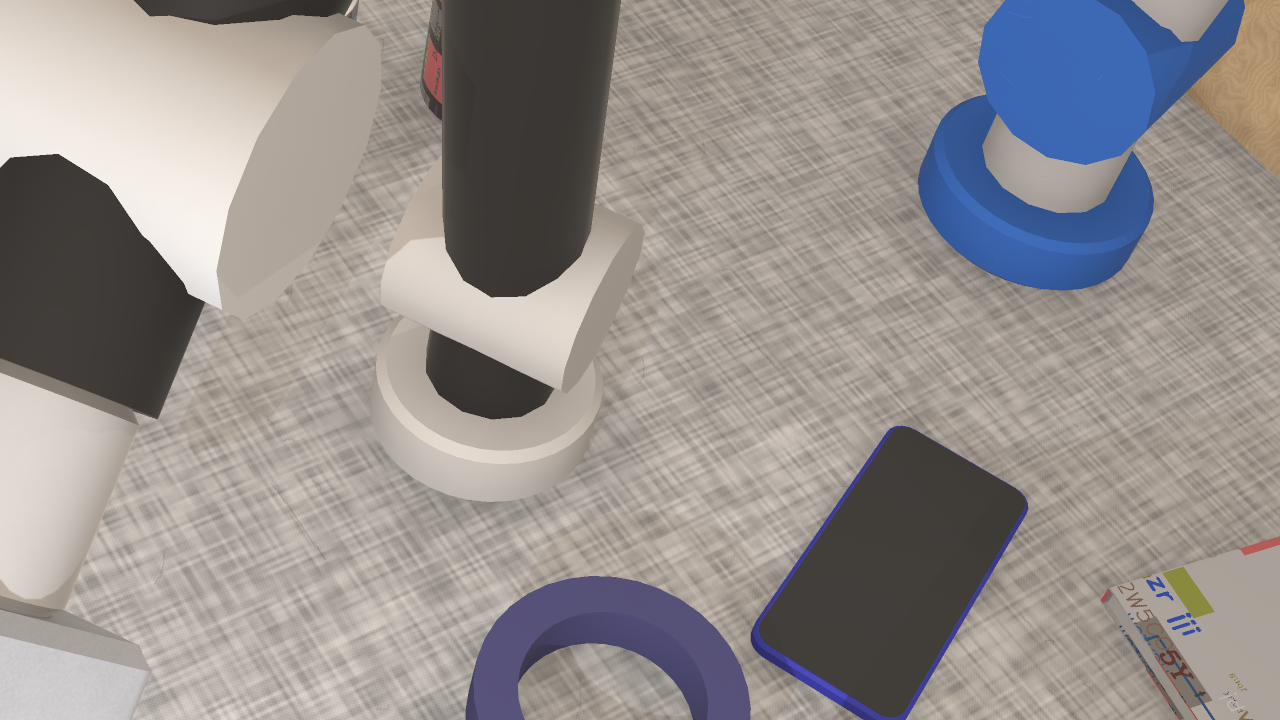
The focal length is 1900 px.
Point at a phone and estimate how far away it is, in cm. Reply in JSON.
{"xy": [890, 576], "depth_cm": 82.8}
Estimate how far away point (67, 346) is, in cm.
42.0
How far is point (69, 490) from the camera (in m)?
0.428
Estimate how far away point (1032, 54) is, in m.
0.900
